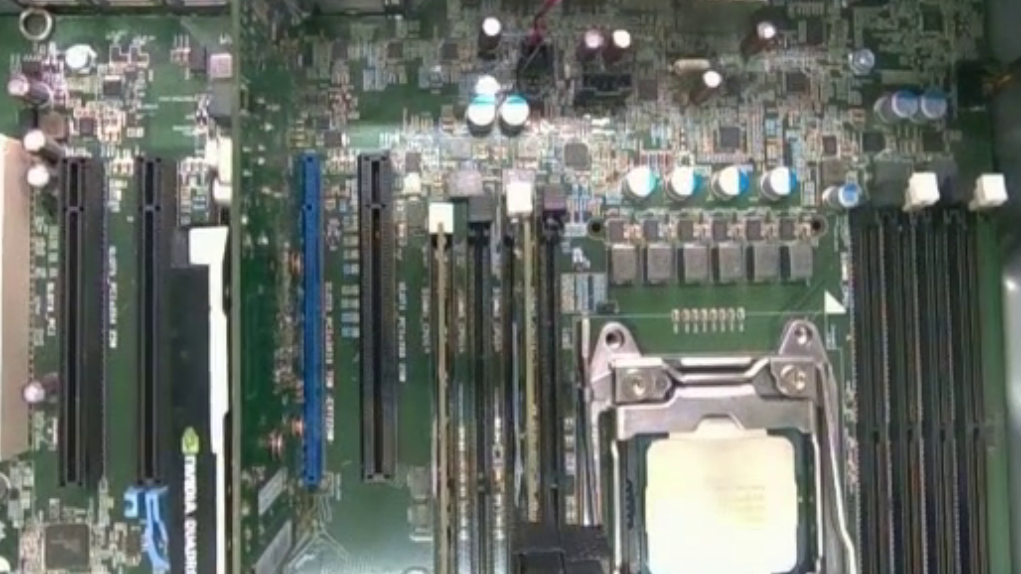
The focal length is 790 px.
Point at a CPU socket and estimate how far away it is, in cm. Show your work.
Pixel: (716, 447)
Endpoints: (587, 480), (843, 472)
Apparent size = sqrt((843 - 587)^2 + (480 - 472)^2) = 256 px
Real size: about 7.4 cm
Depth = focal length * real size / apparent size = 790 * 7.4 / 256 = 22.8 cm
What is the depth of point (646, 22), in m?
0.233
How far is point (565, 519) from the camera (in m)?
0.223
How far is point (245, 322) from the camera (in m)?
0.158
